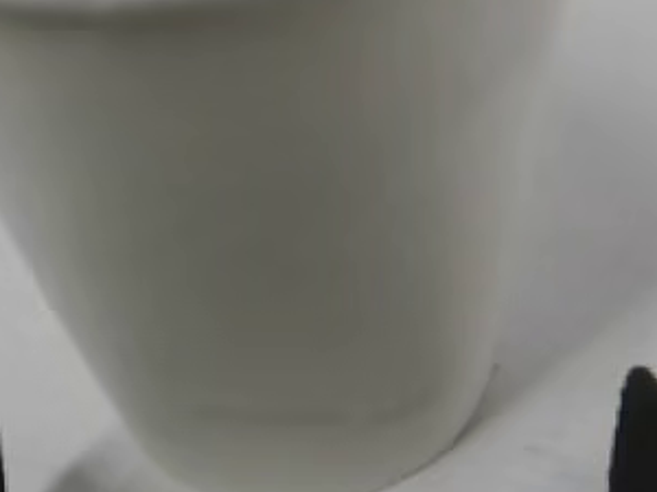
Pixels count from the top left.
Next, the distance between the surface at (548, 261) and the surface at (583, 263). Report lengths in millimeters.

5 millimeters

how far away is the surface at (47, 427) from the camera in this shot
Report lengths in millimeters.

142 millimeters

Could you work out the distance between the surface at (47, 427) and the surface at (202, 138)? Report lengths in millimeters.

72 millimeters

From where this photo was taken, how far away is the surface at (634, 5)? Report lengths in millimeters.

197 millimeters

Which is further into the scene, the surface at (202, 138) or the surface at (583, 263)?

the surface at (583, 263)

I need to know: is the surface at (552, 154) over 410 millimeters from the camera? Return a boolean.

false

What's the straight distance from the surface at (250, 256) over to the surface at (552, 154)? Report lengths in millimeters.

88 millimeters

